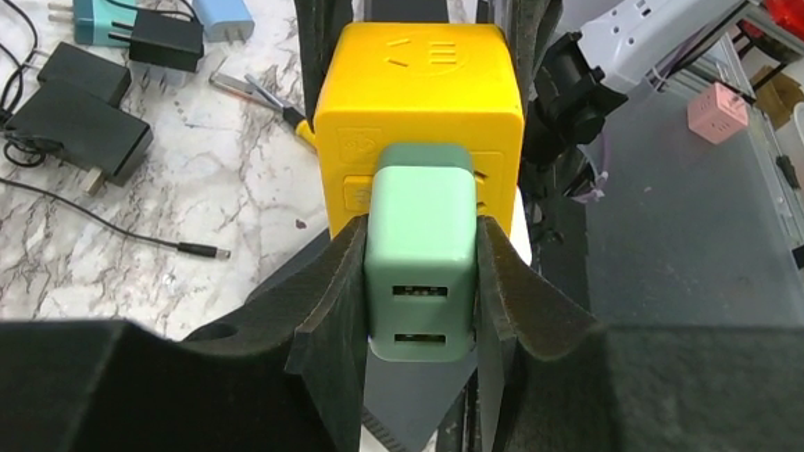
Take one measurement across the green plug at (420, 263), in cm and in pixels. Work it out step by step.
True span ~ 4.9 cm
Edge pixels: (420, 167), (420, 362)
Span in pixels = 362 - 167 = 195 px
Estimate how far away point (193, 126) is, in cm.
44.4
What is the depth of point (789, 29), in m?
1.326
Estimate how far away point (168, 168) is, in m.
0.415
